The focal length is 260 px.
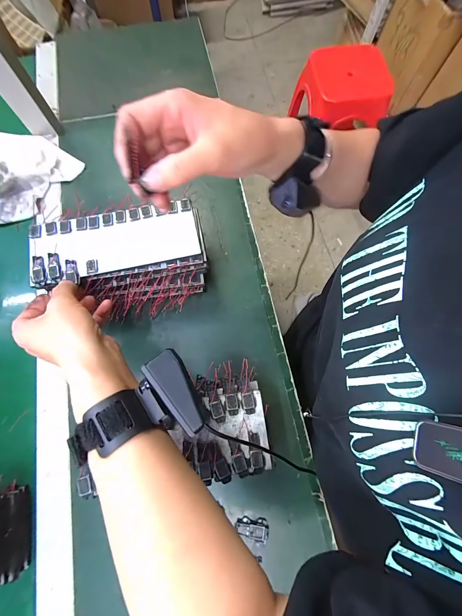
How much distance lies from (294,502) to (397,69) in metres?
1.44

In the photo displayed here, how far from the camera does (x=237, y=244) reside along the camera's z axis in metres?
0.41

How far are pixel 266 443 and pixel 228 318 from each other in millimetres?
170

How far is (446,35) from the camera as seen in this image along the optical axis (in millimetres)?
868

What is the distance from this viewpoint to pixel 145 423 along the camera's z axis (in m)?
0.20

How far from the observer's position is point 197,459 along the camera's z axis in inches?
10.75

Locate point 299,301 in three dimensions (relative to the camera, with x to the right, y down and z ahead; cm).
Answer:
(14.3, -1.4, 54.5)

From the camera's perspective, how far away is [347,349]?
8.70 inches

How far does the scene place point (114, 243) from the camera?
1.053ft

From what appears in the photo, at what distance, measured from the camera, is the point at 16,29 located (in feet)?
4.05

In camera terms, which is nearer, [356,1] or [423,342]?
[423,342]

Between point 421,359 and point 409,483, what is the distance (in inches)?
2.86

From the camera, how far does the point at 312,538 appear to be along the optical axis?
0.30 m

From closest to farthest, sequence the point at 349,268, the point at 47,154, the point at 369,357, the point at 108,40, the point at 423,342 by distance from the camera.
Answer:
the point at 423,342 < the point at 369,357 < the point at 349,268 < the point at 47,154 < the point at 108,40

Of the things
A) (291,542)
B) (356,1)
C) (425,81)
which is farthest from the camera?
(356,1)

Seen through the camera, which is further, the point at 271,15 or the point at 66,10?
the point at 271,15

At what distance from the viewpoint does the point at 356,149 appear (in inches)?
12.47

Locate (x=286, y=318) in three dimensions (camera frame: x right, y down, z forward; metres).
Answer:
(0.106, 0.019, 0.495)

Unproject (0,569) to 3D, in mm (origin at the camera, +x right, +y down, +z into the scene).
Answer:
(-235, 267, 266)

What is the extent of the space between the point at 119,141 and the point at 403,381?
0.26m

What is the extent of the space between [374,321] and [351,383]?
56 mm

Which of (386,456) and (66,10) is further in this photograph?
(66,10)

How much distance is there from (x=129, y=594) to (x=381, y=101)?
1.30 metres
